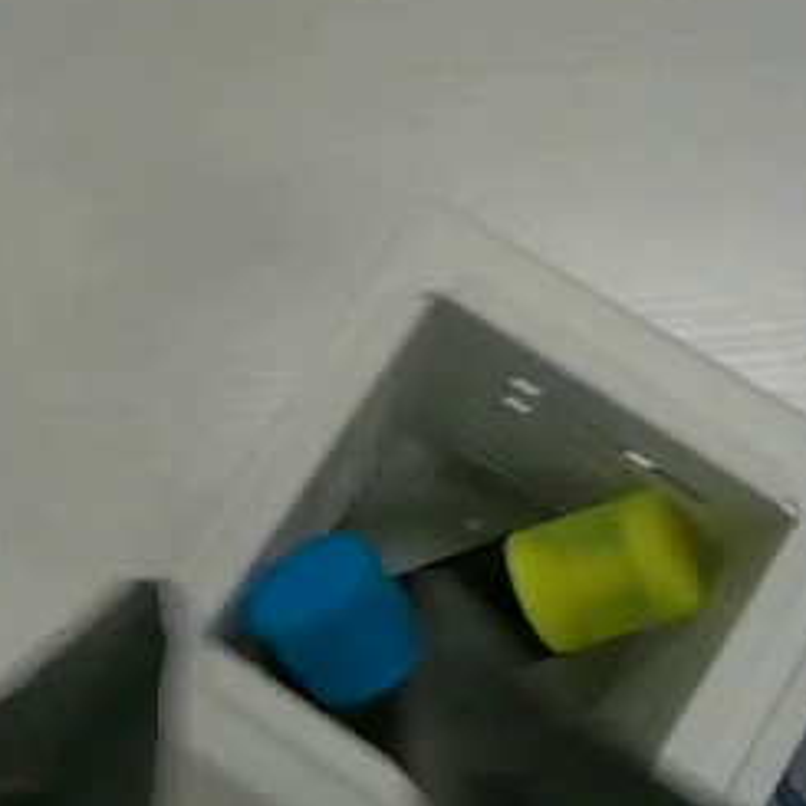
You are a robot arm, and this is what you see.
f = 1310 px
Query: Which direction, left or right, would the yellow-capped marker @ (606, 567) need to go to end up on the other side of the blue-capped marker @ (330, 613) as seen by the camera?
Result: Left
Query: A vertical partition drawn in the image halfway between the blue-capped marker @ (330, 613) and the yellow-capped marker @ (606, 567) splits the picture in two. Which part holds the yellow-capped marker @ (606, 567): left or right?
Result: Right
